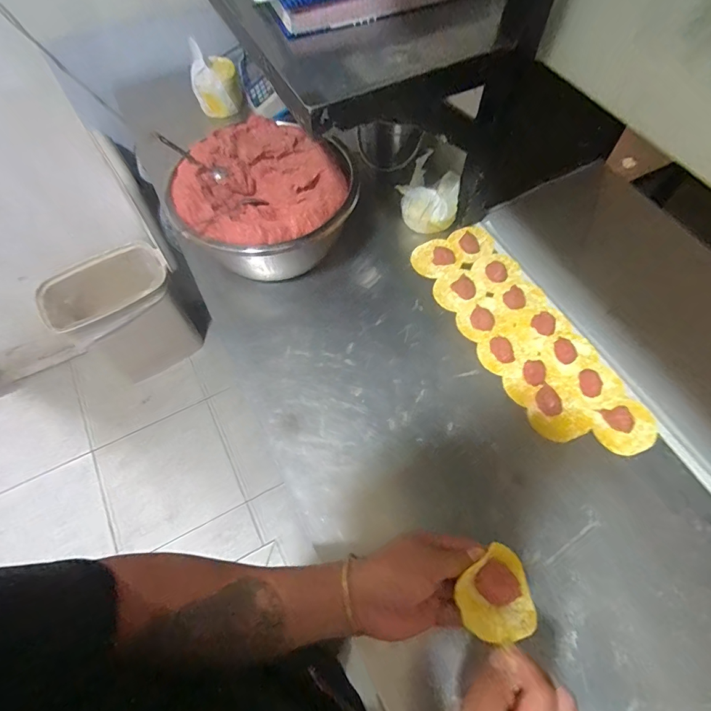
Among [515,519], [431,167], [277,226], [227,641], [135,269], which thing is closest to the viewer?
[227,641]

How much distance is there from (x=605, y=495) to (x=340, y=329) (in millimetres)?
421

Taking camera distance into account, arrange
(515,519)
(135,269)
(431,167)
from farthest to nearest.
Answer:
(135,269) → (431,167) → (515,519)

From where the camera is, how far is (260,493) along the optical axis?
21.05 inches

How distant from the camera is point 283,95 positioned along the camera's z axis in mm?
469

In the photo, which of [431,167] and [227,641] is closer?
[227,641]

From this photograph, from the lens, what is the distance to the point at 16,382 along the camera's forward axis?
4.673 feet

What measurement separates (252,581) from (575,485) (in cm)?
41.5

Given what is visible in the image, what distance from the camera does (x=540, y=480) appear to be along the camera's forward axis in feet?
1.78

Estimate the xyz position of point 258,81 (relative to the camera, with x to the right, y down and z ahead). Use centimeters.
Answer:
(-20.7, -58.5, 88.2)

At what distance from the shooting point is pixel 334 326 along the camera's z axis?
0.64 m

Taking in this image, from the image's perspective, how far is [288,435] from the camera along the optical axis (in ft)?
1.84

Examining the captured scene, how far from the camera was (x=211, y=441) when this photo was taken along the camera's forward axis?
1.34 meters

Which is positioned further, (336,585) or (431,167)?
(431,167)

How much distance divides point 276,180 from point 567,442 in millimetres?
587

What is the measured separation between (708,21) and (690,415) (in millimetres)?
598

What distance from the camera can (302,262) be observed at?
648 mm

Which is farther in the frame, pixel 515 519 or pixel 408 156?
pixel 408 156

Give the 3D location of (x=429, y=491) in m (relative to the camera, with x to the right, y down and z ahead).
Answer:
(0.098, 0.180, 0.545)

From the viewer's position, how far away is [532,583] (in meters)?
0.49

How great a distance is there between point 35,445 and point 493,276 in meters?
1.64

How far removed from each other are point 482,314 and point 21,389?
1574 mm

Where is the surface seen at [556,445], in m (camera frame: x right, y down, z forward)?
(0.274, 0.123, 0.564)
